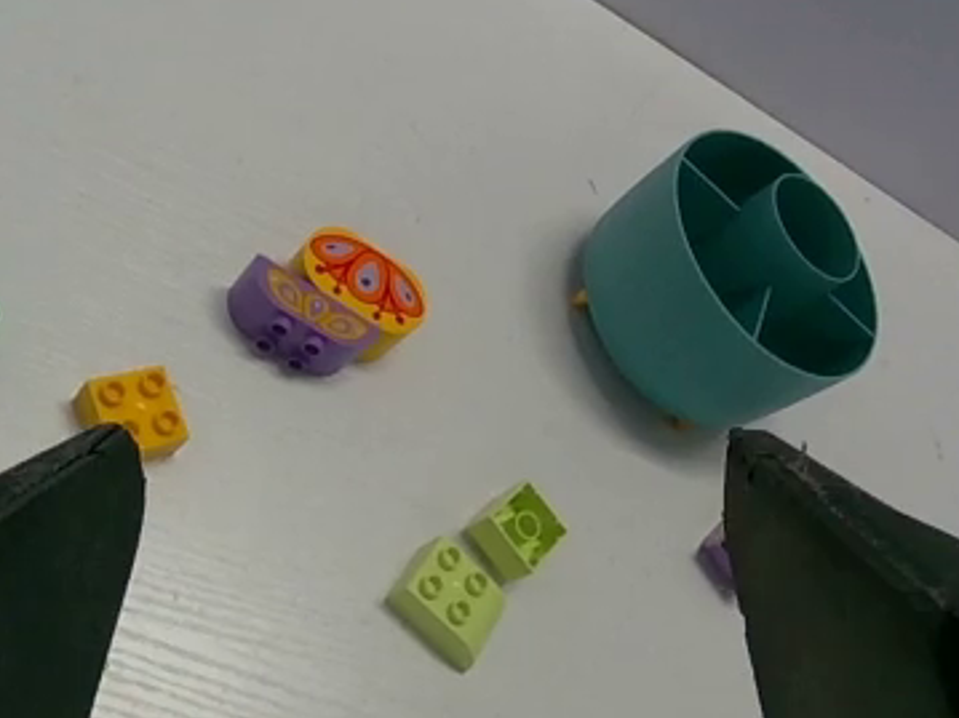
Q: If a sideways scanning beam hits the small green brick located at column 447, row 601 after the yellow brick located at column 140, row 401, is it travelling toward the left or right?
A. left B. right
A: B.
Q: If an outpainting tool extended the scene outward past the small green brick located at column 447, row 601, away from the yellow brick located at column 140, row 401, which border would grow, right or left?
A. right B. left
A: A.
